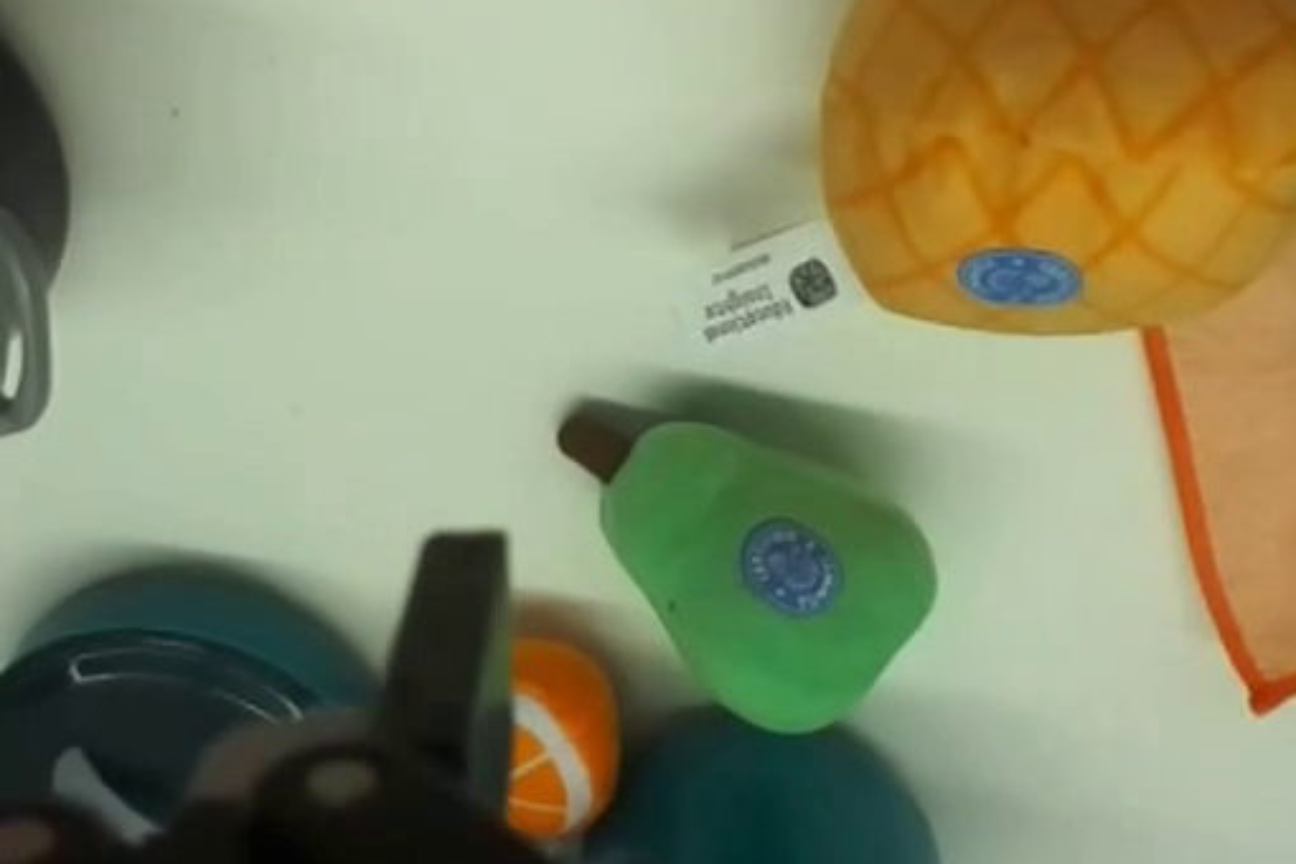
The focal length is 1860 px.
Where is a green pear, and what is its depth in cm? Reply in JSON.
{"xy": [783, 567], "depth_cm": 42.9}
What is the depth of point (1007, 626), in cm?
49.4
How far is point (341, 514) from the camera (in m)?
0.486
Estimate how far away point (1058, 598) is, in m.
0.488
